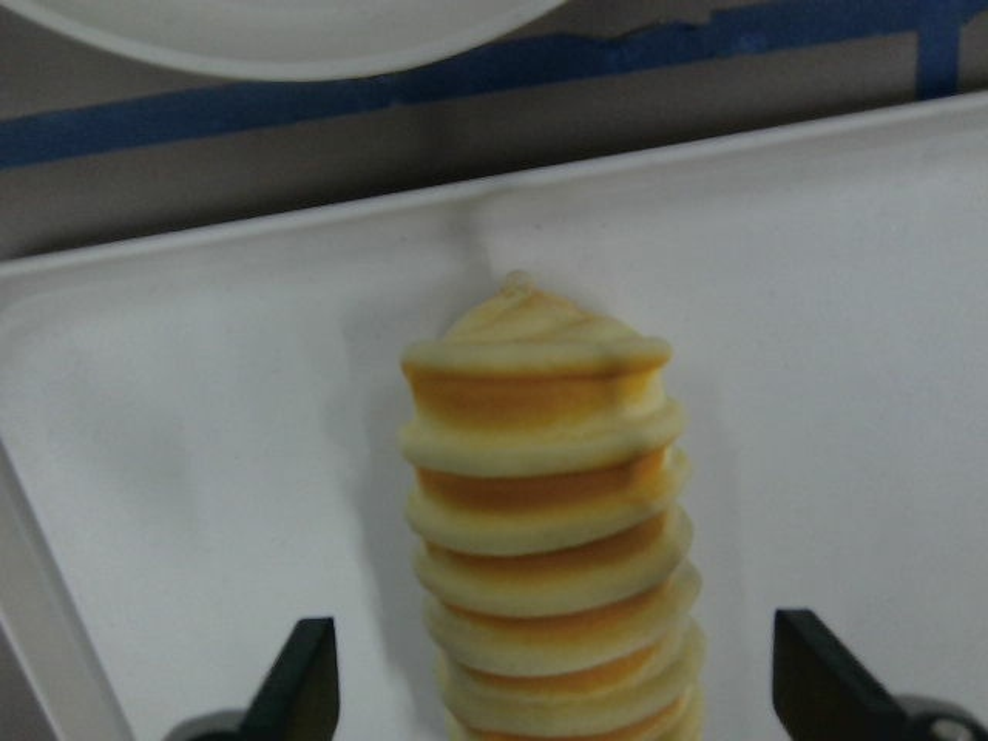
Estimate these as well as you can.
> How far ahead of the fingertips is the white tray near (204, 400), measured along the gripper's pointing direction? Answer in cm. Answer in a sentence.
The gripper's remaining advance to be level with the white tray near (204, 400) is 2.2 cm.
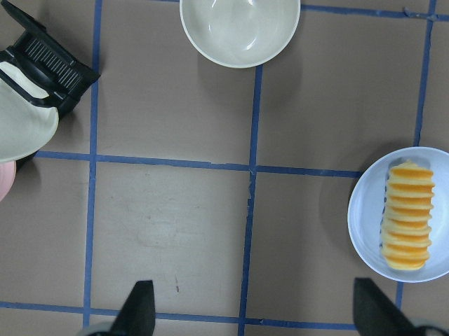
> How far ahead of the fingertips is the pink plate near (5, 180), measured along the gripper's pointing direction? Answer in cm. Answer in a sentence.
The gripper's remaining advance to be level with the pink plate near (5, 180) is 29.8 cm.
